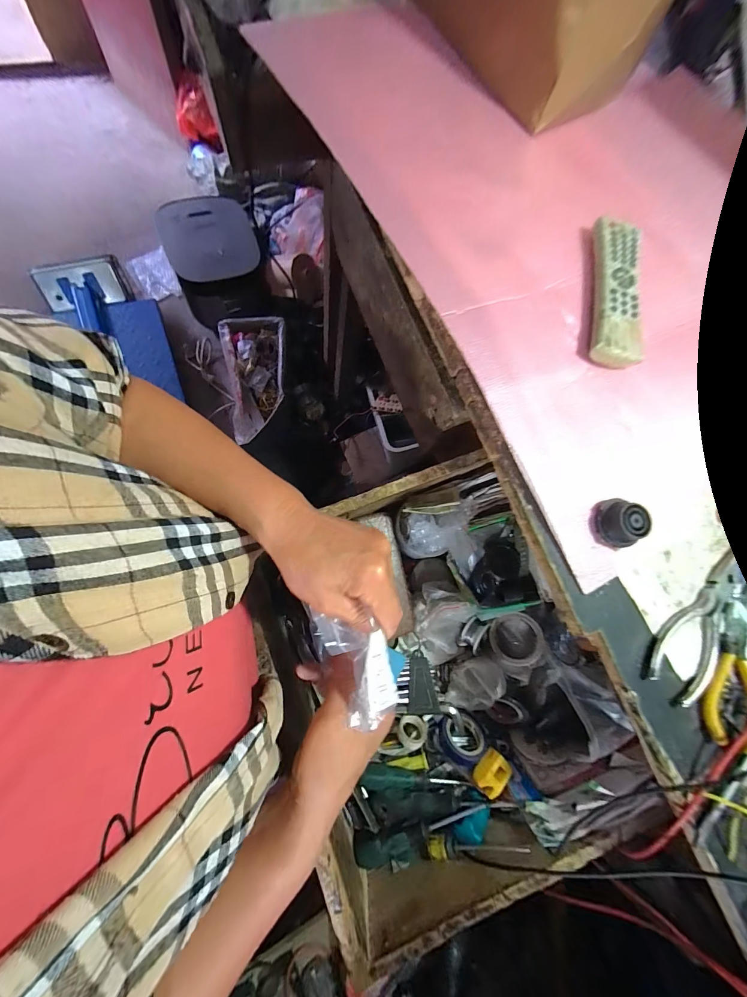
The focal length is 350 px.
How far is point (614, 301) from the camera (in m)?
0.327
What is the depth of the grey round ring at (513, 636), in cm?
41.5
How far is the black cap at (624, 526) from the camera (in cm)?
28.4
